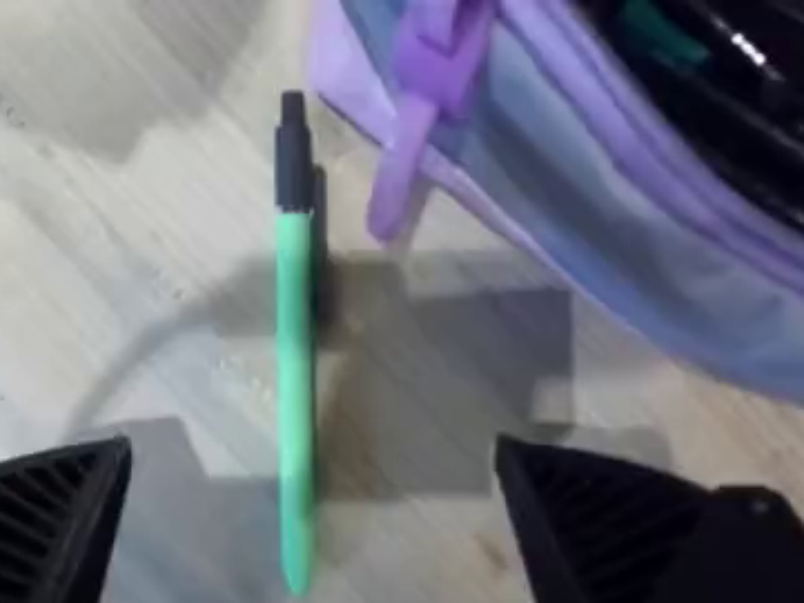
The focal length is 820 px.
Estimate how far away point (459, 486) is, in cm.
24.5
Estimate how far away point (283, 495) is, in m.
0.243
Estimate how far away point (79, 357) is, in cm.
25.0
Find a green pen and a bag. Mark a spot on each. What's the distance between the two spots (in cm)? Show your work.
Green pen: pixel (295, 134), depth ~ 22.9 cm
Bag: pixel (486, 87), depth ~ 15.7 cm
Offset in the image plane ~ 4.0 cm
Depth offset = 22.9 - 15.7 = 7.2 cm
Straight-line distance = sqrt(offset in the image plane**2 + depth offset**2) = sqrt(4.0**2 + 7.2**2) = 8.2 cm
